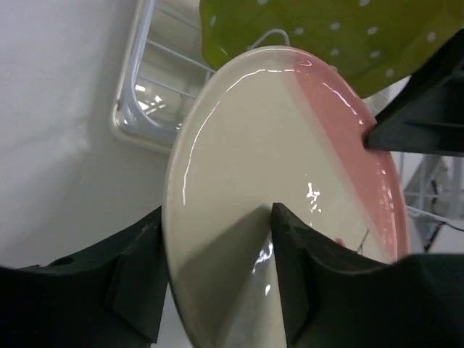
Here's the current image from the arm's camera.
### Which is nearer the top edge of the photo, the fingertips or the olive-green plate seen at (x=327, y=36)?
the olive-green plate seen at (x=327, y=36)

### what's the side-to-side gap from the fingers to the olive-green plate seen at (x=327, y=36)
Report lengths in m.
right: 0.081 m

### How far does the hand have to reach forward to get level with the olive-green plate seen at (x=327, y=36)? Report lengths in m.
0.143 m

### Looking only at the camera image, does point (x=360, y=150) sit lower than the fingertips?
no

